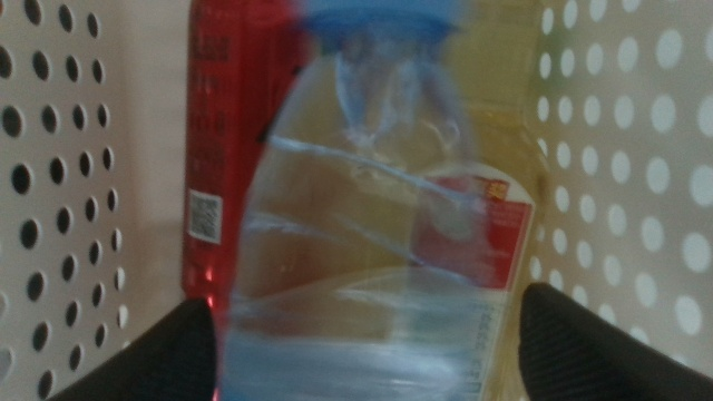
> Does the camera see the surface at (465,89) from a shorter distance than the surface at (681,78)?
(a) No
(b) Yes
a
